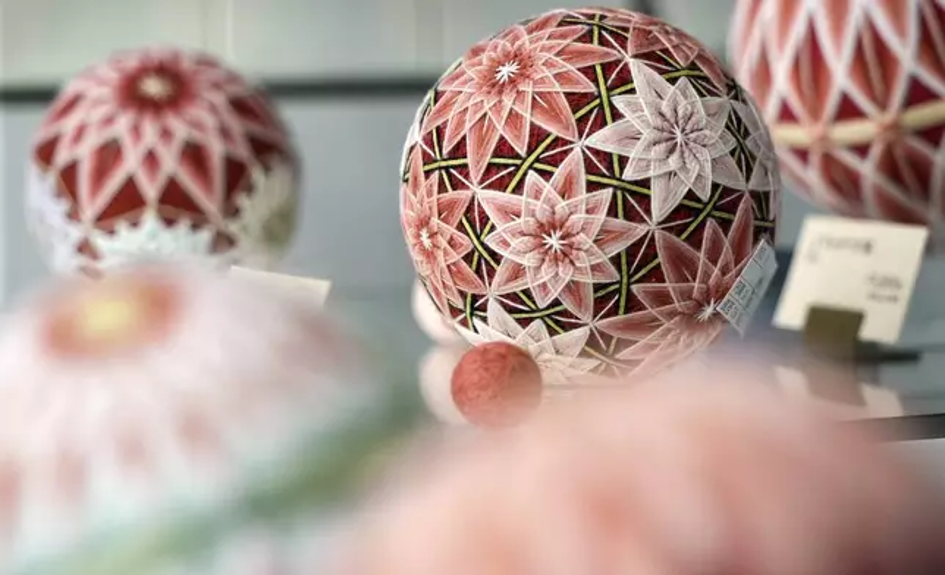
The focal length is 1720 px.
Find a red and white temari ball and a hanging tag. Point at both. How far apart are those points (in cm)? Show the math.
Red and white temari ball: pixel (586, 191), depth: about 42.6 cm
Hanging tag: pixel (750, 288), depth: about 45.4 cm
Difference across the image: about 5.1 cm
Depth difference = 45.4 - 42.6 = 2.8 cm
Distance = sqrt(difference across the image^2 + depth difference^2) = sqrt(5.1^2 + 2.8^2) = 5.8 cm
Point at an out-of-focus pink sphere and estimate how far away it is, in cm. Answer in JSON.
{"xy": [162, 166], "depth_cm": 58.1}
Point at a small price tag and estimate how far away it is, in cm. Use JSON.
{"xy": [854, 273], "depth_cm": 54.1}
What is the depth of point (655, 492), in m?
0.342
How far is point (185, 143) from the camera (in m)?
0.587
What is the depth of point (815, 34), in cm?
52.9
